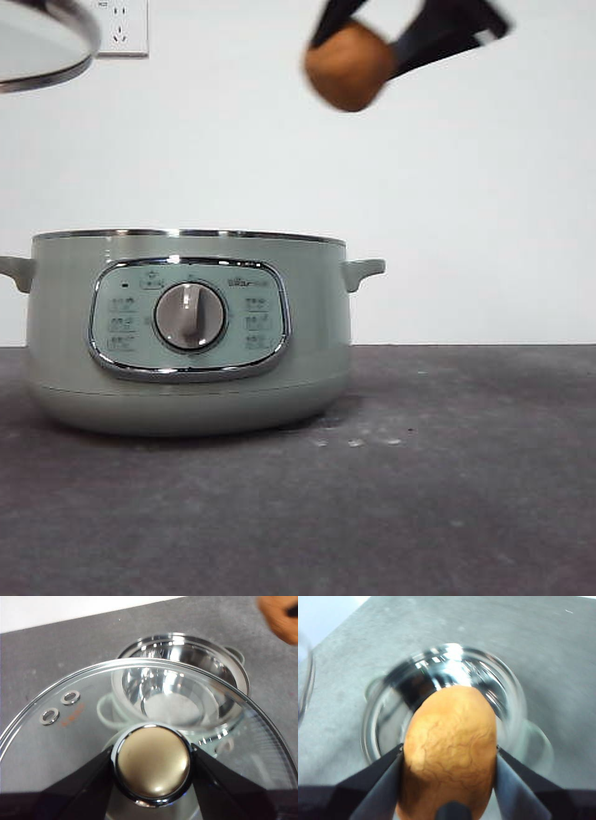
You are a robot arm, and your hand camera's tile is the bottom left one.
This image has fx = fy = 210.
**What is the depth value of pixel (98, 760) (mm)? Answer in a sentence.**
The range from the camera to pixel (98, 760) is 106 mm.

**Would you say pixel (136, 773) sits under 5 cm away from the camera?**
no

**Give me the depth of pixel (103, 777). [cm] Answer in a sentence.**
The camera sees pixel (103, 777) at a depth of 10.2 cm.

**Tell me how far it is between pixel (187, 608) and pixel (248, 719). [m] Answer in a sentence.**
A string stretched from pixel (187, 608) to pixel (248, 719) would measure 0.685 m.

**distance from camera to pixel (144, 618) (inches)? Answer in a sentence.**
Measured from the camera, pixel (144, 618) is 27.7 in away.

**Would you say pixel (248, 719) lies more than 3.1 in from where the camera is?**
yes

